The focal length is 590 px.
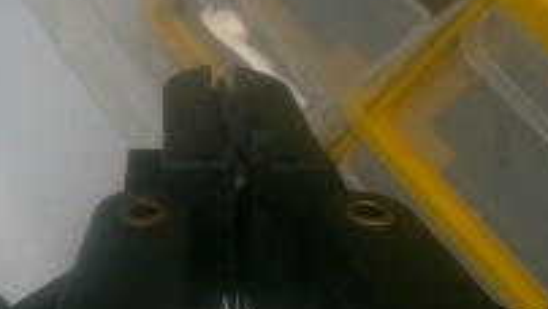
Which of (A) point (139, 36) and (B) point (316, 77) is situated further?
(A) point (139, 36)

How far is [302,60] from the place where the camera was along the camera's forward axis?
23.2cm

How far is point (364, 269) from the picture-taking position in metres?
0.067

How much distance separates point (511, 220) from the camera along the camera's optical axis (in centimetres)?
20.9

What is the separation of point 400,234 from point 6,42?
12.61 inches

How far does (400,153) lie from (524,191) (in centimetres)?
4.5

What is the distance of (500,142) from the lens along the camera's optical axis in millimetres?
190

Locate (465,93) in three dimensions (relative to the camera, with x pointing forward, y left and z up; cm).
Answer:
(18.8, -5.6, 1.9)

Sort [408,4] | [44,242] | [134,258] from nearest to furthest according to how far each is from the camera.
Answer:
[134,258] → [408,4] → [44,242]

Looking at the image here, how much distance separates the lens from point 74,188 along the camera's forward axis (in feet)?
1.031

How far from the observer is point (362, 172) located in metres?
0.244

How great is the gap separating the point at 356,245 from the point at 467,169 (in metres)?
0.149

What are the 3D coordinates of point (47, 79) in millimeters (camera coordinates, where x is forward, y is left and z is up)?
(329, 133, 43)

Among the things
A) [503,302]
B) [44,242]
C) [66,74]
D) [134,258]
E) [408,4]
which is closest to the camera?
[134,258]

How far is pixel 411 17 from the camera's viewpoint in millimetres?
162

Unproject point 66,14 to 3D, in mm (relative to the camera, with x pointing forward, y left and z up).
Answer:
(137, 51, 34)

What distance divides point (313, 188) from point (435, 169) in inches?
5.98

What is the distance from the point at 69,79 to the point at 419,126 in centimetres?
20.7

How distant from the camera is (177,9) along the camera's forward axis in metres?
0.303

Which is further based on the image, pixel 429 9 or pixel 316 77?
pixel 316 77

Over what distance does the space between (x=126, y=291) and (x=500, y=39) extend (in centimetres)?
12.5

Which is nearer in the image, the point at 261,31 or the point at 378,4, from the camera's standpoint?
the point at 378,4

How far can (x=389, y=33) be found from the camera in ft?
0.592
